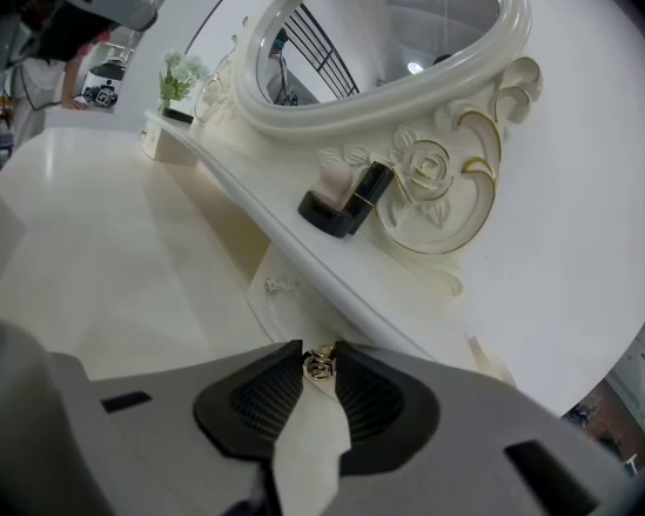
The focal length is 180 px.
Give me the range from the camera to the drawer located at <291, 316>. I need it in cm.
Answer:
13.0
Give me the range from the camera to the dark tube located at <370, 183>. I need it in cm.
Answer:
15.7
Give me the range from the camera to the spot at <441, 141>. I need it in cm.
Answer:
15.3
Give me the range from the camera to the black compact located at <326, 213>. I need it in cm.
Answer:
13.5
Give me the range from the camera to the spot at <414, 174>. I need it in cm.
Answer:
15.6
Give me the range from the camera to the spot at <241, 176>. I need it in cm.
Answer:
14.2
